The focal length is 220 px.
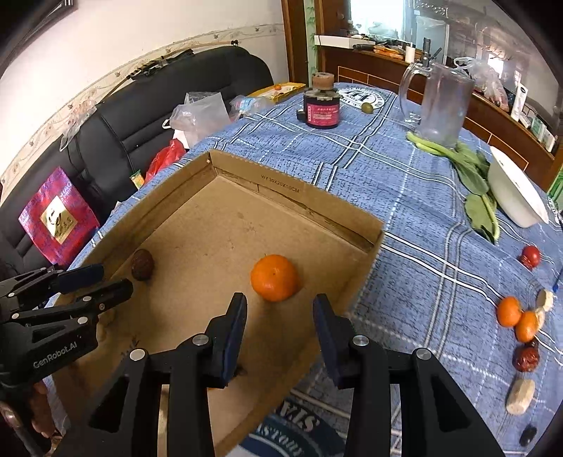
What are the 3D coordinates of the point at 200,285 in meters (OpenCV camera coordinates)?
(-0.064, 0.036, 0.170)

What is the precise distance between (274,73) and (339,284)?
57.59 inches

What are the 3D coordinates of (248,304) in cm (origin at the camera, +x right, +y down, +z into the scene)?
(-2.3, 4.7, 15.9)

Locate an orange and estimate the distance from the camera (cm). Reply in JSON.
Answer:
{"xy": [274, 277], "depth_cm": 14.3}

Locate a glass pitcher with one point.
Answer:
[439,105]

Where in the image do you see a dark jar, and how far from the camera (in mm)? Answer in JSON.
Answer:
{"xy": [322, 105], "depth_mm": 269}

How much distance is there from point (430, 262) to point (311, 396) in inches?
6.05

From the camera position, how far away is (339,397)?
0.116 metres

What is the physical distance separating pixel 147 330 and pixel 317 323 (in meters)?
0.143

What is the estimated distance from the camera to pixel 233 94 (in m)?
0.900

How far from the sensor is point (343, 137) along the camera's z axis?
0.276 m

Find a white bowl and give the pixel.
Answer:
(515, 196)

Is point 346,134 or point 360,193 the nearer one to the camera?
point 360,193

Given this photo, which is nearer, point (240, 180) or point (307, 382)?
point (307, 382)

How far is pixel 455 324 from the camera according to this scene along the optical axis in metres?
0.127

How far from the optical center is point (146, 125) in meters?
0.719

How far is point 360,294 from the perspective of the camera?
0.158m

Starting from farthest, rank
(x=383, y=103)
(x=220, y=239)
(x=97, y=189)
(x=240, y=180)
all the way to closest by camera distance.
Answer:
(x=97, y=189) > (x=383, y=103) > (x=240, y=180) > (x=220, y=239)

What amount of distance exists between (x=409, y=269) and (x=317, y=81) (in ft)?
0.882

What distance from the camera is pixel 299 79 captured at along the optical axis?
1108 mm

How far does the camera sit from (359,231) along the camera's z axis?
162mm

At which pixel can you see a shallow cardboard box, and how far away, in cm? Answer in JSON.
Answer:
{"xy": [299, 196], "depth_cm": 18.5}
